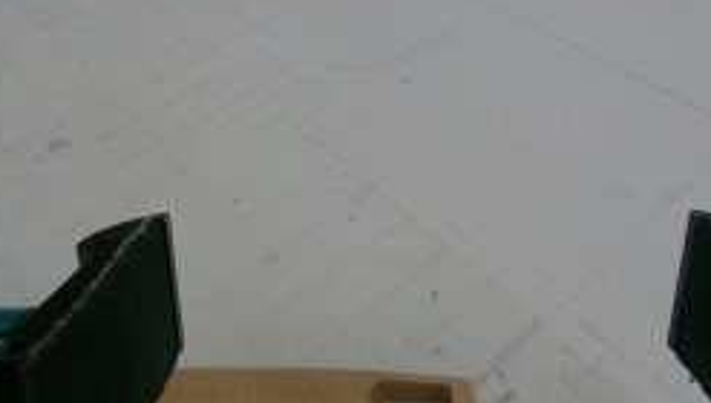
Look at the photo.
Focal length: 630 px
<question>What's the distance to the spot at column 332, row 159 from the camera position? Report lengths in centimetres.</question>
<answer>About 24.6cm from the camera.</answer>
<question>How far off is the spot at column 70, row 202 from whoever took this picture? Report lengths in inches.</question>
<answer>Maybe 9.2in.</answer>
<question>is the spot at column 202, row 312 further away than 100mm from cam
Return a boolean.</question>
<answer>true</answer>
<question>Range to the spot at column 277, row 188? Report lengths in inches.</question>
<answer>Around 9.3in.</answer>
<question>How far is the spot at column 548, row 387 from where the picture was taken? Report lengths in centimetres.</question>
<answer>Somewhere near 17.8cm.</answer>
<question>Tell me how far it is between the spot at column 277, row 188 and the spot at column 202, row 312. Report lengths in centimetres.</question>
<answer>Approximately 5.8cm.</answer>
